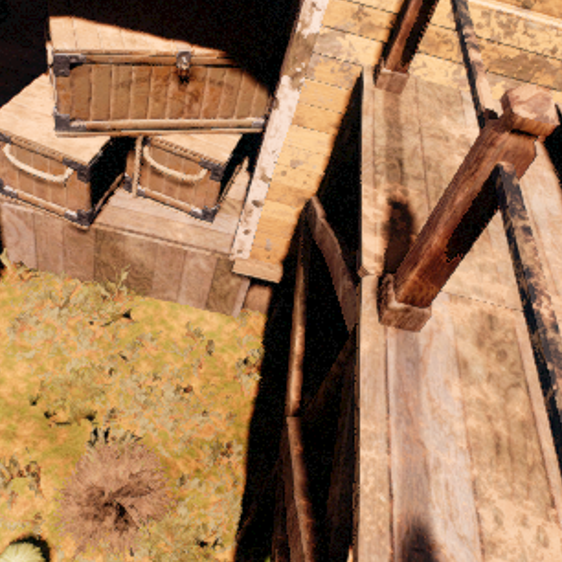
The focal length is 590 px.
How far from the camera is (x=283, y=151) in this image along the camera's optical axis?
472 cm

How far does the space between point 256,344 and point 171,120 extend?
2532mm

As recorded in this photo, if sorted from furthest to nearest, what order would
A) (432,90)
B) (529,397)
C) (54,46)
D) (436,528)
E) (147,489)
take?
(147,489)
(54,46)
(432,90)
(529,397)
(436,528)

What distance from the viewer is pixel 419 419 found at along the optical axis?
7.78 ft

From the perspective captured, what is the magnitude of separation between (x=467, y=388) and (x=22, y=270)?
4.96m

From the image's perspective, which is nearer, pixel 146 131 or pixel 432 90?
pixel 432 90

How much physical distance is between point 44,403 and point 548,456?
446 cm

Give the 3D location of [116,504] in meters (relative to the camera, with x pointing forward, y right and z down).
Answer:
(4.87, -1.30, 1.72)

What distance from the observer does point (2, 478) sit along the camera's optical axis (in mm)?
5009

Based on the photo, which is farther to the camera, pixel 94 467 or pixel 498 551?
pixel 94 467

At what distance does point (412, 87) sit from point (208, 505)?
3.85 meters

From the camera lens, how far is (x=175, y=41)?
4703 mm

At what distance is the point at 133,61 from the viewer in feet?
15.1

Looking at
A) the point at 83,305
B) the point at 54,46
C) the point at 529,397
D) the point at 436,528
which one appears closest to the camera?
the point at 436,528

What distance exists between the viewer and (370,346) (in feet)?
8.28

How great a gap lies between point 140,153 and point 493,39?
10.7 feet

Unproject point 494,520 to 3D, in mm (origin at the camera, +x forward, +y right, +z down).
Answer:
(2201, 751, 826)

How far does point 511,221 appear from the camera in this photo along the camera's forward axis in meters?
1.73

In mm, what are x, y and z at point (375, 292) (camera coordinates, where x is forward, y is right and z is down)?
(2711, 429, 39)

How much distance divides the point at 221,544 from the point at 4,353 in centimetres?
265

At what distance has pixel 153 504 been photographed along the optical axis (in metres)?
5.05

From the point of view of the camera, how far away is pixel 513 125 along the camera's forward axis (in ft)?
5.86

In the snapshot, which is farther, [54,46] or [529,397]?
[54,46]
